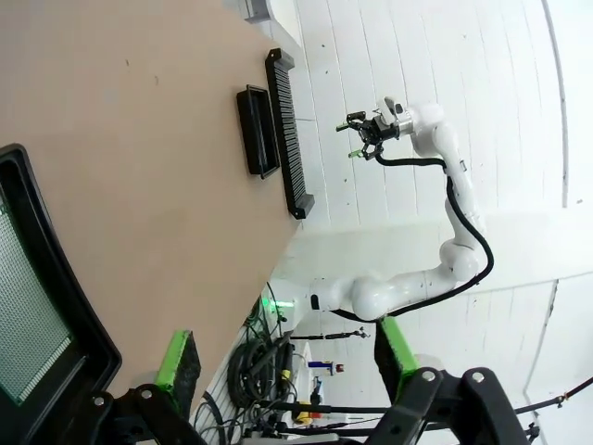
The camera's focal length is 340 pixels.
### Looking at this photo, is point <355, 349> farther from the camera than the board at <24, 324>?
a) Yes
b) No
a)

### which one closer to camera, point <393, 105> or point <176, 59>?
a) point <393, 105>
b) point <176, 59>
b)

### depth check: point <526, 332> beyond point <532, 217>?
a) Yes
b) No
a)

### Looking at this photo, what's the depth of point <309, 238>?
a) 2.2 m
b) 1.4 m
a)

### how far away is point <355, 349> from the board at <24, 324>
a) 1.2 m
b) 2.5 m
b)

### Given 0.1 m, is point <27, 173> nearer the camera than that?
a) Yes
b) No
b)

